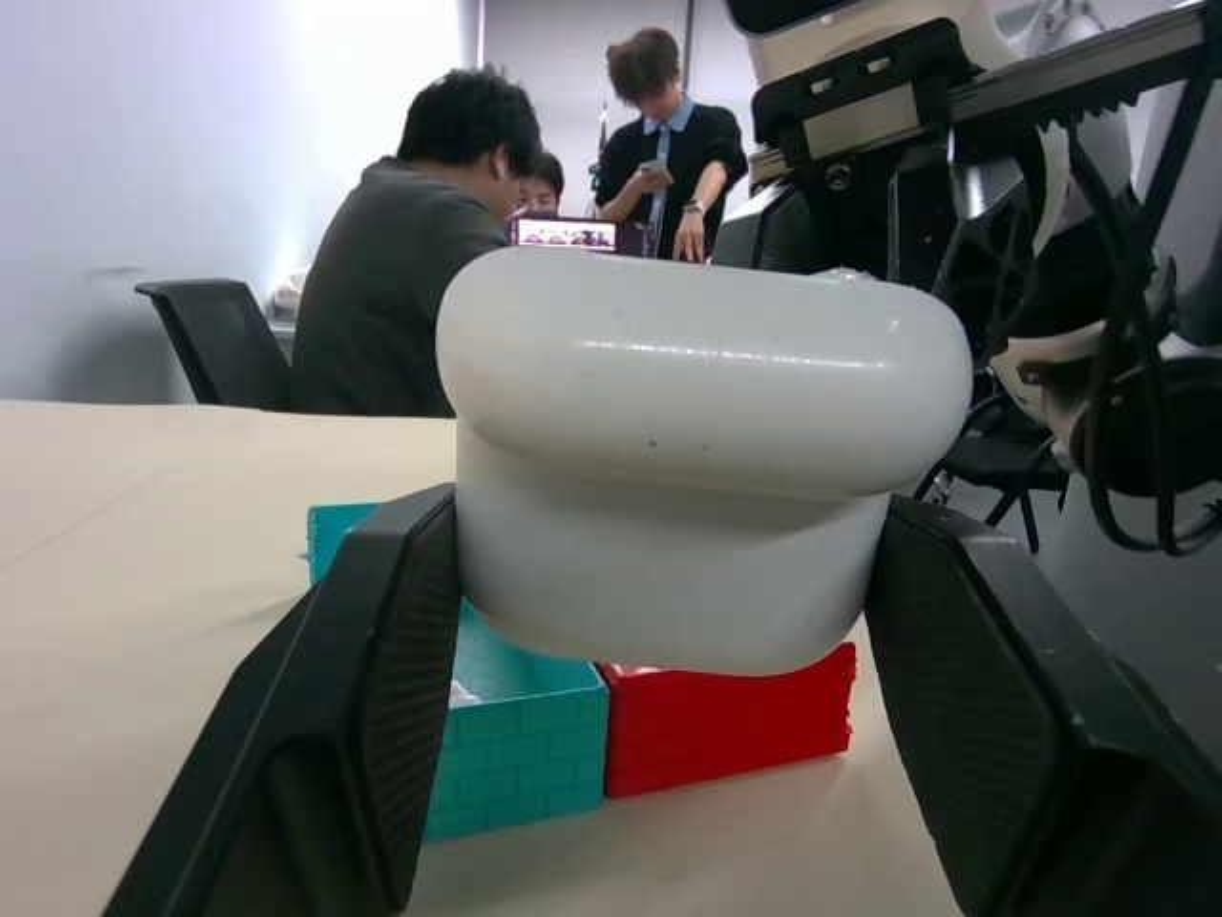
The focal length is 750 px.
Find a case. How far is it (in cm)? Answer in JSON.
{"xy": [697, 461], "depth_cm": 7.5}
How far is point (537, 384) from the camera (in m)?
0.074
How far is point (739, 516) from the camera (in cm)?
8.2
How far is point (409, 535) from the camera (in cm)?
8.0
